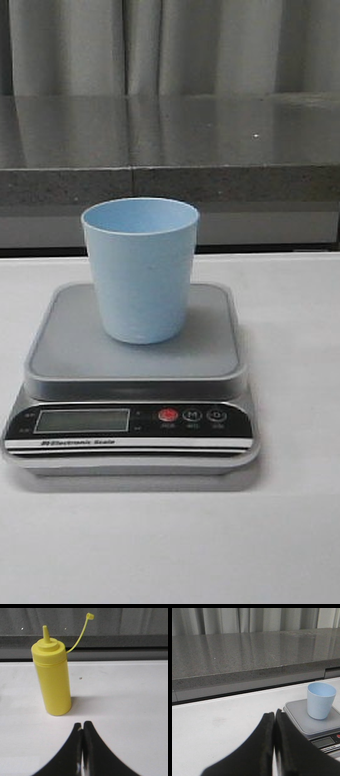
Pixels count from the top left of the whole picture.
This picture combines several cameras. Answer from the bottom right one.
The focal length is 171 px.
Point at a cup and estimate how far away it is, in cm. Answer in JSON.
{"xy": [321, 699], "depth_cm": 42.9}
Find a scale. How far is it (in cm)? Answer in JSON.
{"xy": [323, 724], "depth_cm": 46.1}
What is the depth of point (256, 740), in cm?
8.2
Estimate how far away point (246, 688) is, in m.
0.660
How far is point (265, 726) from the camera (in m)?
0.100
